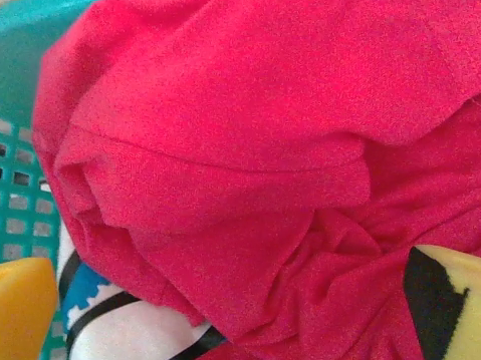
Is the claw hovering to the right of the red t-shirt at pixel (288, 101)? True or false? false
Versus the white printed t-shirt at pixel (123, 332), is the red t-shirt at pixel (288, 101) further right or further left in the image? right
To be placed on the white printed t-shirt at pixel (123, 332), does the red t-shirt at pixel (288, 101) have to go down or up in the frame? down
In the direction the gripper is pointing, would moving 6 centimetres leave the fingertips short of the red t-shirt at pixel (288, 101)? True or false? false
